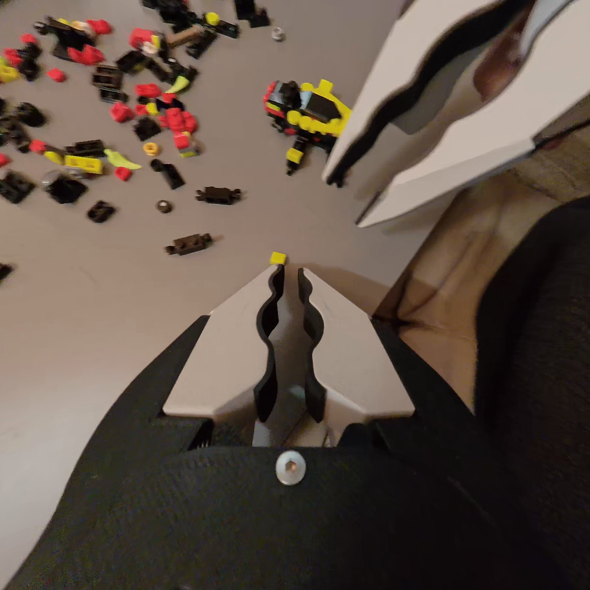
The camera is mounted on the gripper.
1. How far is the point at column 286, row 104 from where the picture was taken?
Approx. 6 in.
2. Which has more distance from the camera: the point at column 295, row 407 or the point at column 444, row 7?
The point at column 295, row 407.
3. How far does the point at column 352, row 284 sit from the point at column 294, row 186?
Approx. 3 in.
